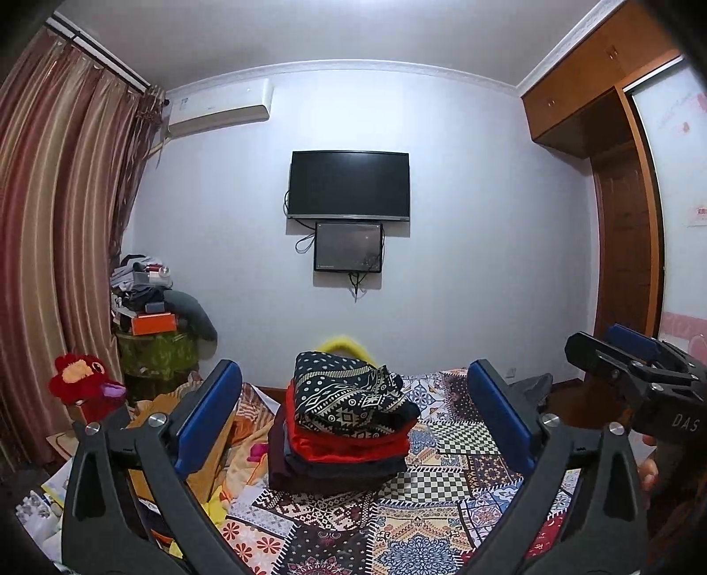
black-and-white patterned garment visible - yes
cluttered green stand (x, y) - (x=155, y=350)
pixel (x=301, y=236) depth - 1.55 m
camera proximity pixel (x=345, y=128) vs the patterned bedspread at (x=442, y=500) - the patterned bedspread at (x=442, y=500)
